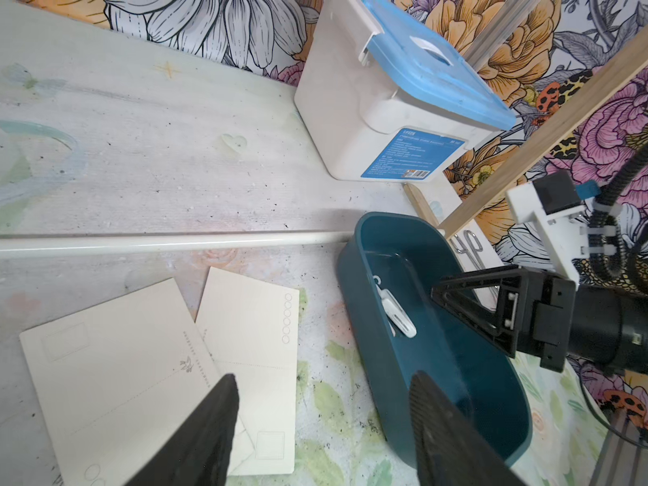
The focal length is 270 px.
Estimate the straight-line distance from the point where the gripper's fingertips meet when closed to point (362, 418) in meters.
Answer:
0.199

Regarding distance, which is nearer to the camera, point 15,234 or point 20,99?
point 15,234

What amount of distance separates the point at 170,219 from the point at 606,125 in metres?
0.743

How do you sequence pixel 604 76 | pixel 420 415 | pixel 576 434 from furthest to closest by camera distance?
pixel 576 434 → pixel 604 76 → pixel 420 415

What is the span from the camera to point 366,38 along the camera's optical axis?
30.0 centimetres

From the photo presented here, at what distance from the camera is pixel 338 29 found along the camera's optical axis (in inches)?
13.69

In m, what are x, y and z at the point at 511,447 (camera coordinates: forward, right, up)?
(0.255, 0.174, -0.177)

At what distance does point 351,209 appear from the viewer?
0.415 meters

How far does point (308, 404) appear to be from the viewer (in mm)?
244

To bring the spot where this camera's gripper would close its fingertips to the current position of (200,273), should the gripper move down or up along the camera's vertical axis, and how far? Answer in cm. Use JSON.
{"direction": "up", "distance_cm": 2.2}

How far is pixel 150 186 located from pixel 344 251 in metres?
0.210

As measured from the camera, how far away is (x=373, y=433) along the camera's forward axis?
259 millimetres

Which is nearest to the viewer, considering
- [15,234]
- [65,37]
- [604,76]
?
[15,234]

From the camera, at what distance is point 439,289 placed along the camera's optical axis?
10.53 inches

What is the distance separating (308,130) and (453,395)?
16.54 inches

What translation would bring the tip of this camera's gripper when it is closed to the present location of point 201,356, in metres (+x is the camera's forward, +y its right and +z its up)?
(0.126, -0.099, -0.037)

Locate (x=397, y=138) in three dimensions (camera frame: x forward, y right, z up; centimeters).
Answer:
(38.2, 10.5, 14.0)

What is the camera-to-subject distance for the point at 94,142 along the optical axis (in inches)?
10.64

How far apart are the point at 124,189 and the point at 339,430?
0.946 ft

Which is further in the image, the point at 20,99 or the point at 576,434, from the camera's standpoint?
the point at 576,434

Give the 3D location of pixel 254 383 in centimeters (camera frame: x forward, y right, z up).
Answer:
(23.1, -5.8, -10.9)

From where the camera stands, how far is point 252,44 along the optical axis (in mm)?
473

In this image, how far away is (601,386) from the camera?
1.746 feet

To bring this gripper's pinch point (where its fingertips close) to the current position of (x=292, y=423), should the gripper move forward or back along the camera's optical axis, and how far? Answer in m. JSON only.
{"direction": "forward", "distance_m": 0.132}

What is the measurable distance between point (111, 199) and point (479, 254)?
0.585m

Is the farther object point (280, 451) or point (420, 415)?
point (280, 451)

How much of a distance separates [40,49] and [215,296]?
0.321m
